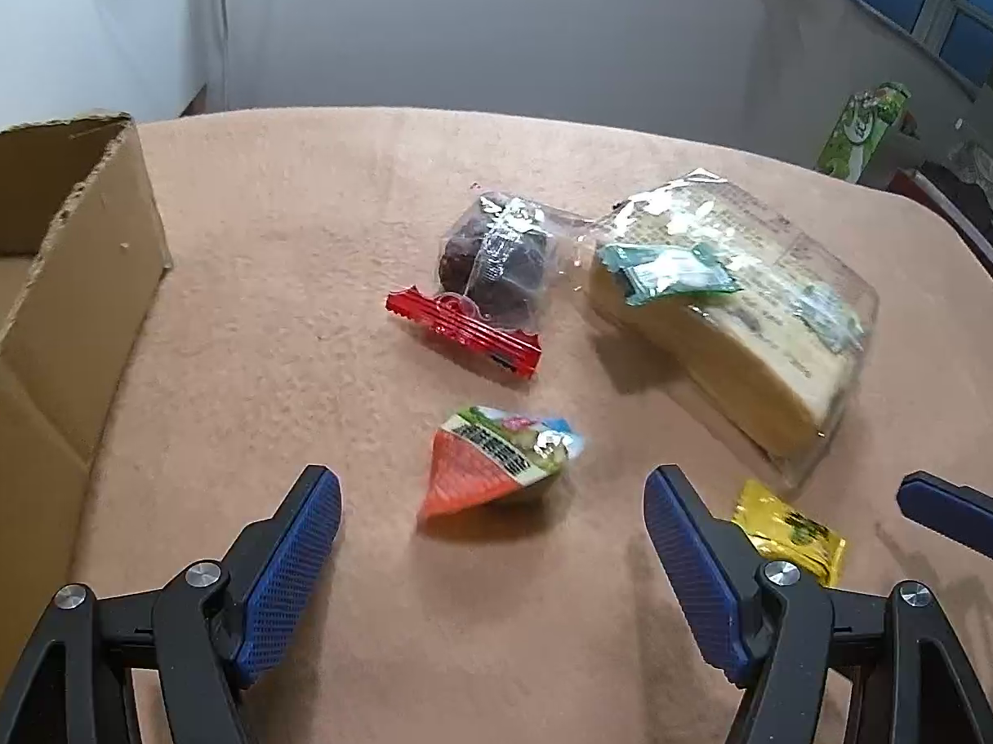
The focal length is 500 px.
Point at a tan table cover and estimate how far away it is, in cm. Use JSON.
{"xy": [338, 254], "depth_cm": 18.5}
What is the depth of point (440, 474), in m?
0.12
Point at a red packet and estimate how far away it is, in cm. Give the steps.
Location: (462, 333)
Edge pixels: (397, 291), (540, 360)
Span in pixels = √((540 - 397)² + (360 - 291)²) = 159 px
Physical span ≈ 5.2 cm
Distance from the camera = focal length · physical span / span in pixels = 500 · 5.2 / 159 = 16.4 cm
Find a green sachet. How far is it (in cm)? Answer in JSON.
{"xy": [670, 273], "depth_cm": 15.4}
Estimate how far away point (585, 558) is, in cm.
12.5
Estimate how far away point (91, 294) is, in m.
0.11
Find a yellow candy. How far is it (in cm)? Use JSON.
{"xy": [796, 528], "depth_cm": 12.7}
